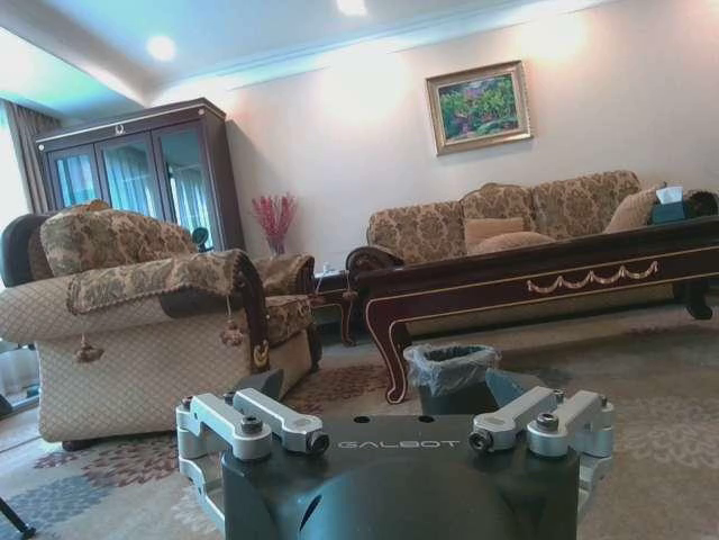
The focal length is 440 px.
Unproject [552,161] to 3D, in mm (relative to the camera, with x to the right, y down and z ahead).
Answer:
(1553, -965, 3677)

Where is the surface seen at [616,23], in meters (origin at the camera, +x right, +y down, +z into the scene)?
(2.038, -2.069, 3.586)

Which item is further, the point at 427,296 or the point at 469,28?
the point at 469,28

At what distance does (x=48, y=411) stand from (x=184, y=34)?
2.968 metres

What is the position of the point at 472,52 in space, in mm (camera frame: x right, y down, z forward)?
(909, -1905, 3736)

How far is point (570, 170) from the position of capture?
365.9 cm

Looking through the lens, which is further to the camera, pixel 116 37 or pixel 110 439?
pixel 116 37

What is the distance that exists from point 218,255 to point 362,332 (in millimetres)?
1938

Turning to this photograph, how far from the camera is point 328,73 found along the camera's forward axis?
12.777 feet

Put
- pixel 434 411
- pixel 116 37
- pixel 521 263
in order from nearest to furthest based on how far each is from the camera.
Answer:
pixel 434 411 → pixel 521 263 → pixel 116 37

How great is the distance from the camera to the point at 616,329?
2340mm

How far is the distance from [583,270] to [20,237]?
83.51 inches

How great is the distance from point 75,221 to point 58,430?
0.810m

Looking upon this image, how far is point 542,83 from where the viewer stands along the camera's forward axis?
367.0 cm

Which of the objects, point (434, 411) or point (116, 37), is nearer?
point (434, 411)

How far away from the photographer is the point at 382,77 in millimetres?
3837

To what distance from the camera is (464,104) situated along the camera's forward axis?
12.299 feet

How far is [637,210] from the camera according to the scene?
2.910 meters

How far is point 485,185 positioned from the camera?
12.075 feet

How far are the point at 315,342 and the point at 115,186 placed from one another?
255.5 cm

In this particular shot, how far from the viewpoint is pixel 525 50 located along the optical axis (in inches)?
144.91

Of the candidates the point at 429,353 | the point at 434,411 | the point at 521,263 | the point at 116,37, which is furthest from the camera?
the point at 116,37

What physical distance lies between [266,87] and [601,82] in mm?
2834
